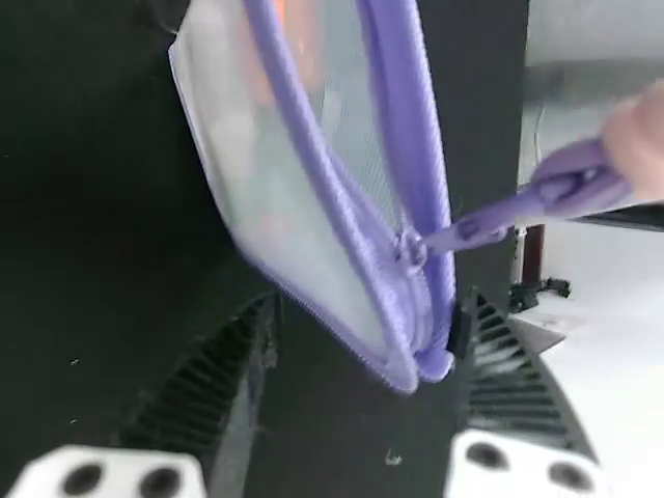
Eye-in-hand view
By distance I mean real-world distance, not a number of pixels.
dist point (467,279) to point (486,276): 3.2 cm
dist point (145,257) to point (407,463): 32.8 cm
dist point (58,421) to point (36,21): 21.5 cm
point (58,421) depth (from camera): 26.7 cm
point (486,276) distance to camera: 49.8 cm
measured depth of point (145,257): 28.3 cm
